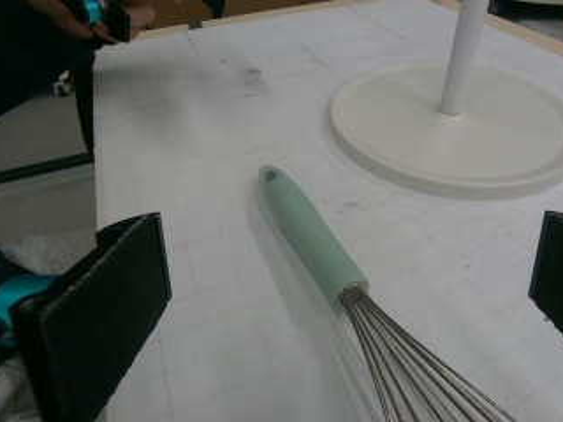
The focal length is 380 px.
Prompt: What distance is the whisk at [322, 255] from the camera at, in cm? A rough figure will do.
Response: About 20 cm

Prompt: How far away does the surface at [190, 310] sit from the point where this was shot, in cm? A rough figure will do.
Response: About 21 cm

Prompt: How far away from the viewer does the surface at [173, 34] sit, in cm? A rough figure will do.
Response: About 54 cm

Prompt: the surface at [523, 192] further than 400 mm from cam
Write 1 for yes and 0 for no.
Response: 0

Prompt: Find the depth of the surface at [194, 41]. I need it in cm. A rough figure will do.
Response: About 51 cm

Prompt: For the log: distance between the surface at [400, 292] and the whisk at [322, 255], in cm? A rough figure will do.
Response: About 5 cm

